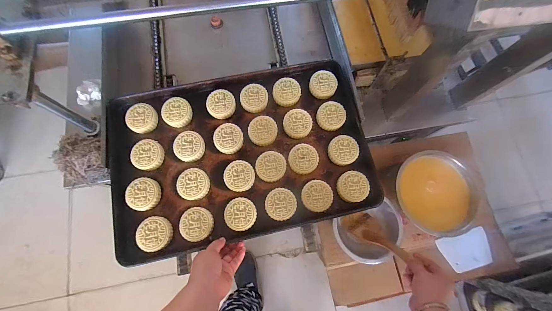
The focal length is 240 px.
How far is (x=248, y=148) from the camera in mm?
609

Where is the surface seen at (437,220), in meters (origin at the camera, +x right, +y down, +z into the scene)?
(0.450, 0.181, 0.670)

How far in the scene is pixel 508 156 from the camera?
1.357 meters

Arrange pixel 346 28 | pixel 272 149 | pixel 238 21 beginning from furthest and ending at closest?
pixel 238 21 → pixel 346 28 → pixel 272 149

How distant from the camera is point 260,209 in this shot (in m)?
0.562

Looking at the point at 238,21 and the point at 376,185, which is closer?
the point at 376,185

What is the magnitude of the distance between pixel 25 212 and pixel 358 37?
1737 millimetres

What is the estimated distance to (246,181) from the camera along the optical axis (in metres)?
0.555

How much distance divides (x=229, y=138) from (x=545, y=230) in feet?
4.837

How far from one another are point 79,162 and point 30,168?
3.518ft

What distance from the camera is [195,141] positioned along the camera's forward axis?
0.573 m

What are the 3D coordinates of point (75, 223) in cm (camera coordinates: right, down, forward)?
(-94.5, 32.0, 113.6)

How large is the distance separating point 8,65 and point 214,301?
53.3 centimetres

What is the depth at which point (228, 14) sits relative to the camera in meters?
0.726

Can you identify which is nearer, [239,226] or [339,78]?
[239,226]

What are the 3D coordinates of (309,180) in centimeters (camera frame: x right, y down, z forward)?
(7.8, 6.0, 56.9)

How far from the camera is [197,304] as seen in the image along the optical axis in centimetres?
37.5

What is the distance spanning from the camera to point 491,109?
1419 millimetres

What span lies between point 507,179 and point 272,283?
141.6 cm

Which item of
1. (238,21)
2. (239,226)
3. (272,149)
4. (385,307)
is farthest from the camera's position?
(385,307)

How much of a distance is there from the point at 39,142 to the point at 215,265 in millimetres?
1375

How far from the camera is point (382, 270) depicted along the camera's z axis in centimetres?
67.5

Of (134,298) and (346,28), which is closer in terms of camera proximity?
(346,28)
